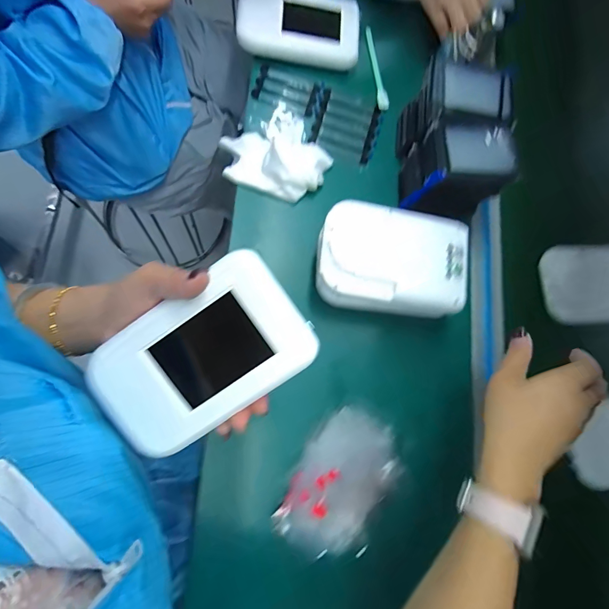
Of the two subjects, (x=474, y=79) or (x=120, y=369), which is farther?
(x=474, y=79)

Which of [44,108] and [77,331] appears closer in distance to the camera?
[77,331]

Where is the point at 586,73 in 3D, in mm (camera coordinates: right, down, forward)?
(599, -490, 797)

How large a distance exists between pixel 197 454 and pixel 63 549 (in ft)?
1.026

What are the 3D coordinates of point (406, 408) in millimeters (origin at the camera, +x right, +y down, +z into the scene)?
(133, 136, 492)

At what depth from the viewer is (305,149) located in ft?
1.502

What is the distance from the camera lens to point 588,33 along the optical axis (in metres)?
0.754

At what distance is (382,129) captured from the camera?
1.623ft

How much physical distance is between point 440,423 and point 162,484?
0.343 m

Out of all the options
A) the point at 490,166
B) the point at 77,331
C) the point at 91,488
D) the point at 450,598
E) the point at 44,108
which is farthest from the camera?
the point at 44,108

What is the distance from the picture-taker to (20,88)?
0.415 m

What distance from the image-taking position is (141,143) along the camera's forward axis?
0.607m

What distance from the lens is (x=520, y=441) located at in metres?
0.296

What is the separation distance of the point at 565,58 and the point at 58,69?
3.081 feet

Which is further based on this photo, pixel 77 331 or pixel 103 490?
pixel 77 331

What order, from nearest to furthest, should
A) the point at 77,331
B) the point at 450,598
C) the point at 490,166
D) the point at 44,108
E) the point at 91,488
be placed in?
the point at 91,488 → the point at 450,598 → the point at 77,331 → the point at 490,166 → the point at 44,108

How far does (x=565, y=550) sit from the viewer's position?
0.654 meters

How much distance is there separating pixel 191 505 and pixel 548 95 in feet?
3.476

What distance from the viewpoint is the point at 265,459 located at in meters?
0.497

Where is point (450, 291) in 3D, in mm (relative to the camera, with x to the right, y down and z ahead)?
(146, -13, 375)

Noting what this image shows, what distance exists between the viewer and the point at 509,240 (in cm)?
101.8

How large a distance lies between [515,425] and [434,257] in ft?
0.550

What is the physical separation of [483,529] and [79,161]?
698 mm
